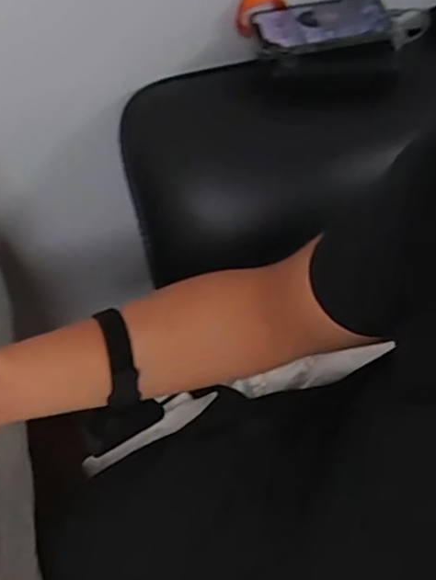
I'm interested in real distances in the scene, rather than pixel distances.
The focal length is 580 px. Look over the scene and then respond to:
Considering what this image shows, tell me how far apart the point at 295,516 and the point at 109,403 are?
19.4cm

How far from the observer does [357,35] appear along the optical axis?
2.120 feet

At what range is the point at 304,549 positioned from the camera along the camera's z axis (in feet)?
1.63

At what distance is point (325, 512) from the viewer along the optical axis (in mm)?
501

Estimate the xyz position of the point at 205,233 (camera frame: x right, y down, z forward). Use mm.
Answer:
(-16, -71, 740)

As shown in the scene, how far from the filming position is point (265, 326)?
46.0 cm

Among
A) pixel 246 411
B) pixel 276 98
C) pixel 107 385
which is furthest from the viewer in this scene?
pixel 276 98

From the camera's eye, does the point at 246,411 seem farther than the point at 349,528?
Yes

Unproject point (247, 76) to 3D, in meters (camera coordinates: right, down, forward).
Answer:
(0.036, -0.257, 0.712)

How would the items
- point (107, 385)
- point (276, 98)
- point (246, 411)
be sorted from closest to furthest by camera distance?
1. point (107, 385)
2. point (246, 411)
3. point (276, 98)

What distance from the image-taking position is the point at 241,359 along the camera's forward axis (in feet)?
1.56

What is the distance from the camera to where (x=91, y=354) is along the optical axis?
17.48 inches

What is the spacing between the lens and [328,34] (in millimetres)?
647

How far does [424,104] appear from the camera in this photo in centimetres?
71.4

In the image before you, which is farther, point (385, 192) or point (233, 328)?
point (385, 192)

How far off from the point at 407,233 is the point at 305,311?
0.37 meters

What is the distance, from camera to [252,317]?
1.508 feet

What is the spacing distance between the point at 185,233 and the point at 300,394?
0.823 feet

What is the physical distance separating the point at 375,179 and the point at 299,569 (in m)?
0.48

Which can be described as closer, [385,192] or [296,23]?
[296,23]

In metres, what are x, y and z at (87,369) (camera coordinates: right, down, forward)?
(-0.101, 0.062, 0.443)

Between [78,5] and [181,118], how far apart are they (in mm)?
197

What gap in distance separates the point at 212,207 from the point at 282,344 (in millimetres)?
316
